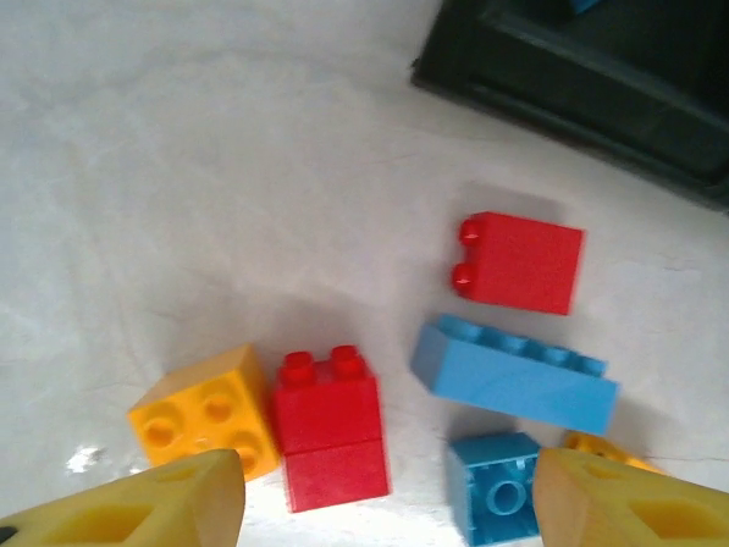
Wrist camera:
Operator: Pushing it toward the image centre, which direction does the yellow-orange lego at (208, 405) go: left or right?
Robot: Right
Operator: In a selfie-style mirrored version of this photo, is the blue brick at (476, 365) on the right side?
Robot: No
Operator: For a person standing opposite the camera and facing it, which side of the yellow-orange lego at (208, 405) is the blue brick at (476, 365) on from their point of view, left or right?
Robot: Left
